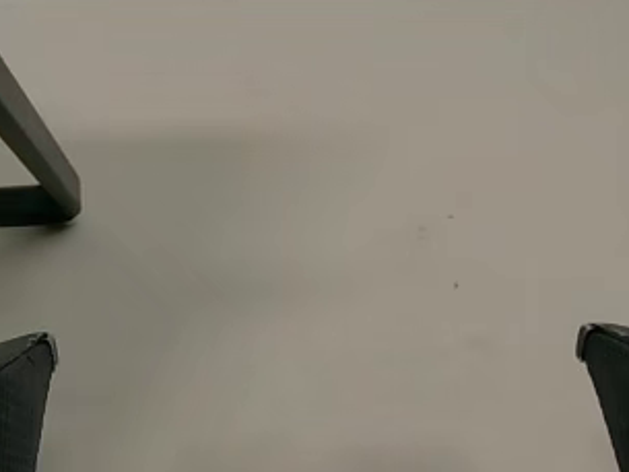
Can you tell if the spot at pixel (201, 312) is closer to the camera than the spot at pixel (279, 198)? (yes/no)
Yes.
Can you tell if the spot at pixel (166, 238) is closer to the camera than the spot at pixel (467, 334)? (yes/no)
No.
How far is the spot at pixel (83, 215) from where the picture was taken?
8.9 in.
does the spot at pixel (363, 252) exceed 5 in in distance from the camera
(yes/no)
Yes.
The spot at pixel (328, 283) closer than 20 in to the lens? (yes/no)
Yes.
